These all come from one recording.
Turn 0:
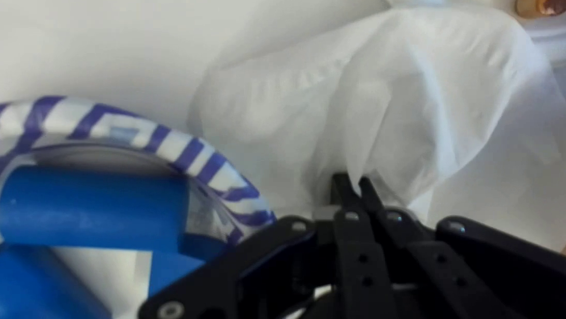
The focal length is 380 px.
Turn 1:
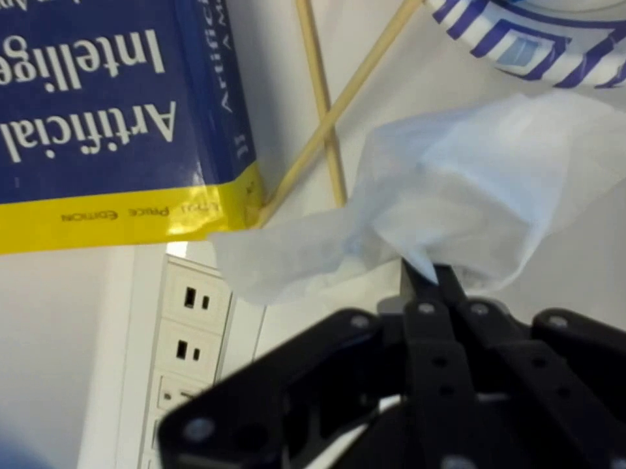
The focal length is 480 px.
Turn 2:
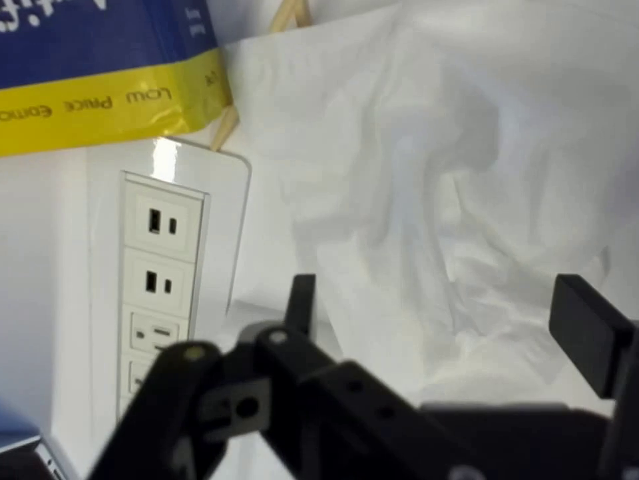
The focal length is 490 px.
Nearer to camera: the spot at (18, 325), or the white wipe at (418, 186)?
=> I'd say the white wipe at (418, 186).
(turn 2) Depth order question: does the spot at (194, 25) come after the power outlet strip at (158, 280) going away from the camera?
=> No.
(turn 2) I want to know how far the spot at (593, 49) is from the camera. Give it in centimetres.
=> Roughly 18.8 centimeters.
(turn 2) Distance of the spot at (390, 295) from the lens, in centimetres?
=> The camera is 25.8 centimeters from the spot at (390, 295).
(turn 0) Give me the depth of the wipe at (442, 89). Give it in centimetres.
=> Approximately 15.4 centimeters.
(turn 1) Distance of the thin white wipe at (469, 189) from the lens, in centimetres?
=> It's about 14.8 centimeters away.
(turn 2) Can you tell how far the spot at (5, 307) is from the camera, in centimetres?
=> I'd say 29.9 centimeters.
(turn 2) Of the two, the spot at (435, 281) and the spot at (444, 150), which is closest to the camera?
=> The spot at (444, 150) is closest.
